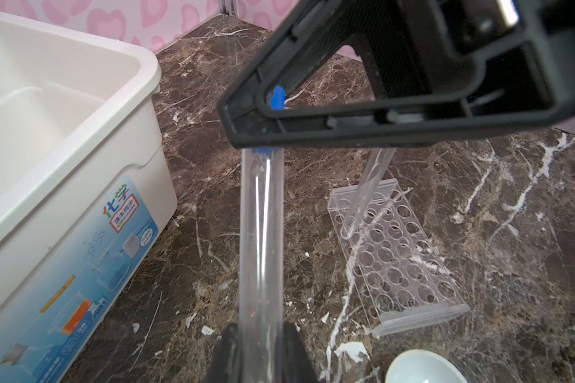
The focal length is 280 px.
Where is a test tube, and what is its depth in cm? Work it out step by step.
Position in the image: (262, 161)
Endpoints: (239, 288), (283, 288)
Apparent span = 283 - 239 = 44 px
True span ~ 1.4 cm
Depth = focal length * true span / apparent span = 280 * 1.4 / 44 = 8.9 cm
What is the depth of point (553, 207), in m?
0.322
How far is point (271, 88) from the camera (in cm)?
8.8
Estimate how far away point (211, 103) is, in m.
0.453
